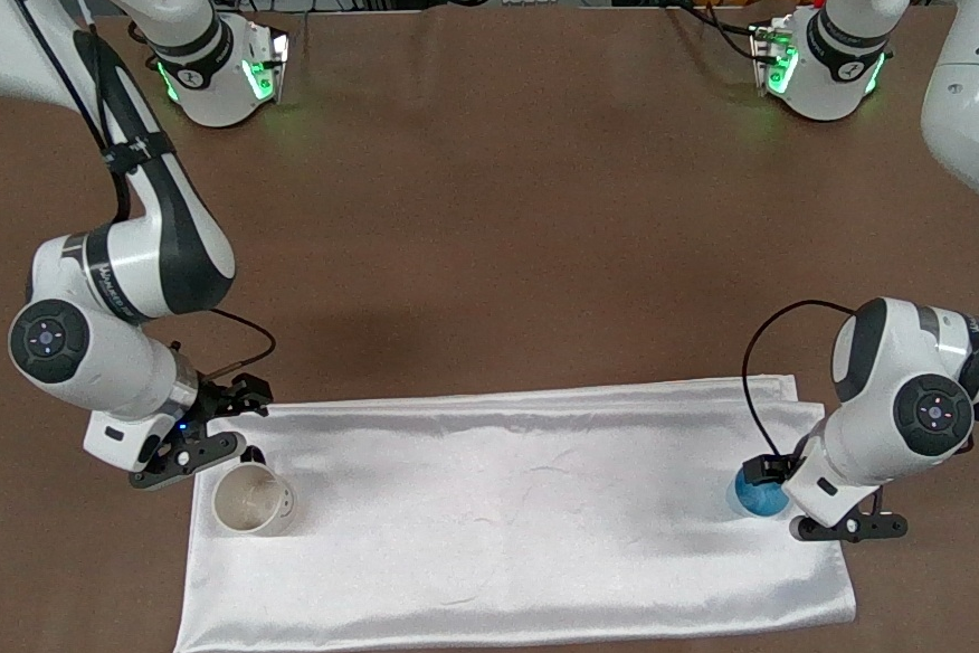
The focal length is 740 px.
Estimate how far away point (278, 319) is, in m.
1.152
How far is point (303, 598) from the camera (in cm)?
100.6
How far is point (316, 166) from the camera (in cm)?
124.2
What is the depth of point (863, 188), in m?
1.205
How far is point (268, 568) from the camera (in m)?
1.017
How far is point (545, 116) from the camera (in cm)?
125.5
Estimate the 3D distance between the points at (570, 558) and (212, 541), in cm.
49.7
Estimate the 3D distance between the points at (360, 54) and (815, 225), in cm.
84.2
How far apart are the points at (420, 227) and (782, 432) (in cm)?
64.1
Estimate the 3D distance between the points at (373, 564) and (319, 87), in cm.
82.0
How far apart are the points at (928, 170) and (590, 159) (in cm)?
56.1
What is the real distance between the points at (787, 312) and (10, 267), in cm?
124.5
